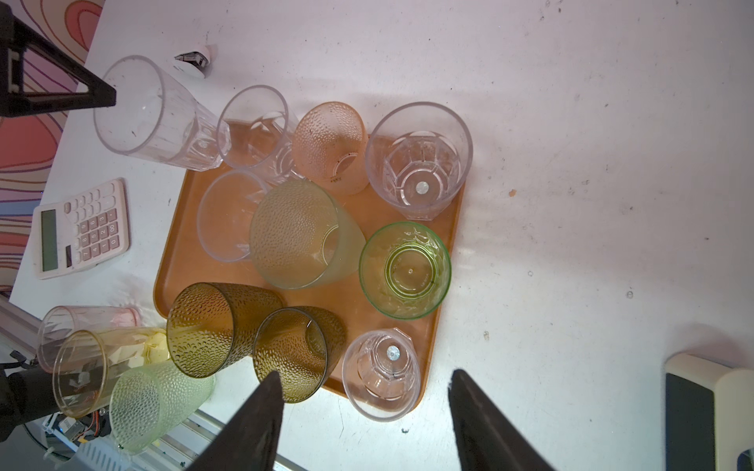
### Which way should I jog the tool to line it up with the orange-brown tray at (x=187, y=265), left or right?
left

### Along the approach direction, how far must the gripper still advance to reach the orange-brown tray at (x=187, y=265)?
about 25.5 centimeters

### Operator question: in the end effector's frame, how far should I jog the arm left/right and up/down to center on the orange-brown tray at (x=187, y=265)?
left 24.1 centimeters; down 11.8 centimeters

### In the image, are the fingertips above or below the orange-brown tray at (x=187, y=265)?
below

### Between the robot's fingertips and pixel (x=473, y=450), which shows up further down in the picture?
pixel (x=473, y=450)

